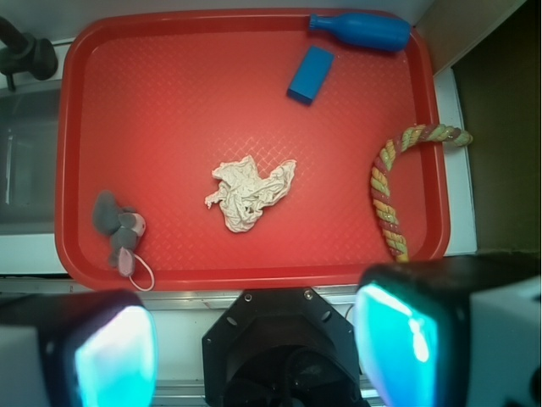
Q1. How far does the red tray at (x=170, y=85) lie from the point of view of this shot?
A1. 0.306 meters

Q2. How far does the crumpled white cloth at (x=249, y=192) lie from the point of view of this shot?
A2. 0.275 meters

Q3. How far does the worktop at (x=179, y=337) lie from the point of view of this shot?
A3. 0.285 meters

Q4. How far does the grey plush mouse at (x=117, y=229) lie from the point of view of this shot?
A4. 0.279 meters

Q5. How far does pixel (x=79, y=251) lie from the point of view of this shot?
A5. 0.288 meters

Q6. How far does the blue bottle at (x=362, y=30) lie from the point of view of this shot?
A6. 0.291 meters

